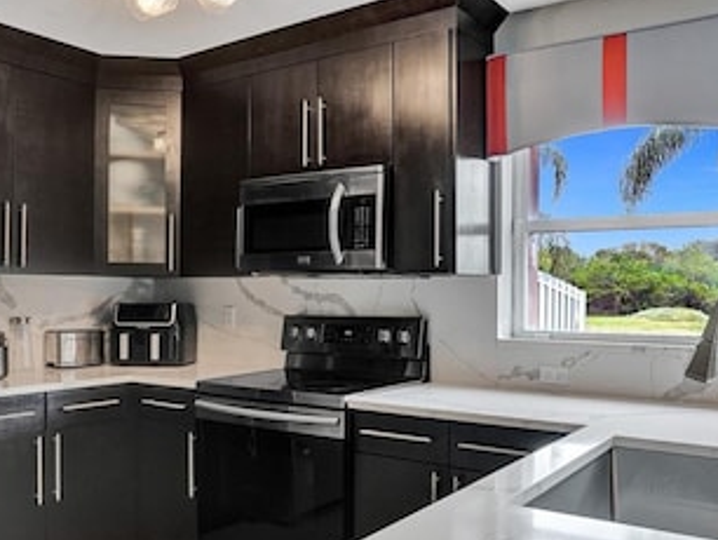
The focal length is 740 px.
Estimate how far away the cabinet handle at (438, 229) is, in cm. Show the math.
Edges: (437, 189), (437, 268)
Physical span: about 28.6 cm
Span in the image = 268 - 189 = 79 px
Distance from the camera = focal length * physical span / span in the image = 740 * 28.6 / 79 = 267.9 cm
